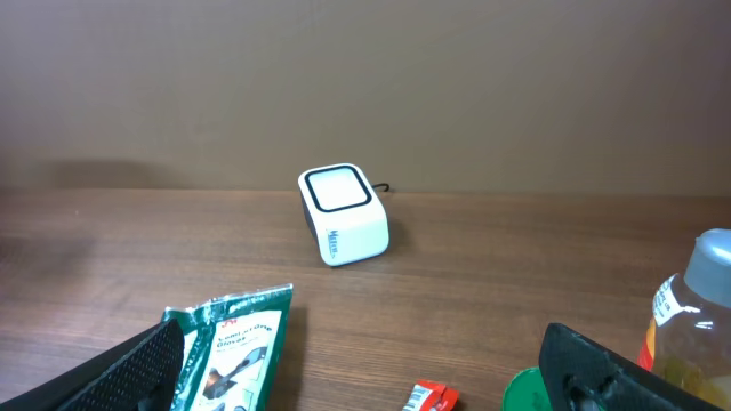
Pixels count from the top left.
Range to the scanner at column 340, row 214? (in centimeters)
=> ~45 cm
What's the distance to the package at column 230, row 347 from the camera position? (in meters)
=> ~0.31 m
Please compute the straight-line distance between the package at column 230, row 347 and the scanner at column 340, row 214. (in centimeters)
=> ~19 cm
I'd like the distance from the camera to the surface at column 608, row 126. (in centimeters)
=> ~54 cm
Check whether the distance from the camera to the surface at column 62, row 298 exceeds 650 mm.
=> No
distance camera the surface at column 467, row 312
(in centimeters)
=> ~37 cm
